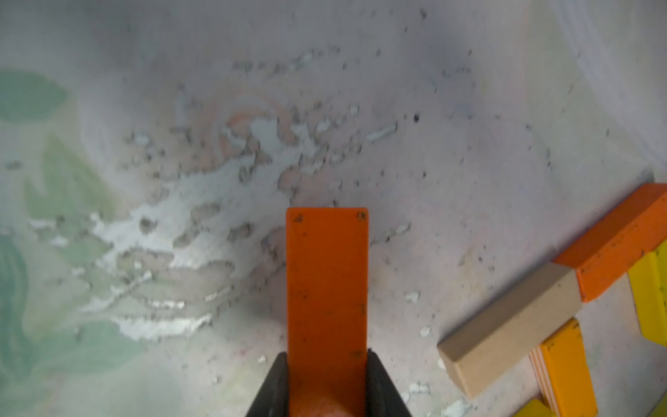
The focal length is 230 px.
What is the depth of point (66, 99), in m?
0.076
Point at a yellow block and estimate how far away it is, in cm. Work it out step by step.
Pixel: (559, 357)
Endpoints: (537, 377), (587, 366)
Apparent size = √((587 - 537)² + (377 - 366)²) = 51 px
Actual size ≈ 3.2 cm
Distance from the camera = focal length · actual size / apparent size = 230 · 3.2 / 51 = 14.4 cm
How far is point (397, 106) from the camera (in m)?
0.104
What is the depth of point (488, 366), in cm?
12.8
